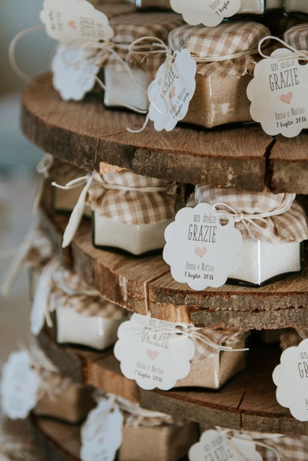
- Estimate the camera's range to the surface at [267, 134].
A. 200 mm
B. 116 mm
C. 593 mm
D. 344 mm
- C
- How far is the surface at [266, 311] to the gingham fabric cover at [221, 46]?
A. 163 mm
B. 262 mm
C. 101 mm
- A
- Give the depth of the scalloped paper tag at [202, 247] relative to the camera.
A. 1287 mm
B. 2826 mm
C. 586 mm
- C
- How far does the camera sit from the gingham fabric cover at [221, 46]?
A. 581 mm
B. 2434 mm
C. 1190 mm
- A
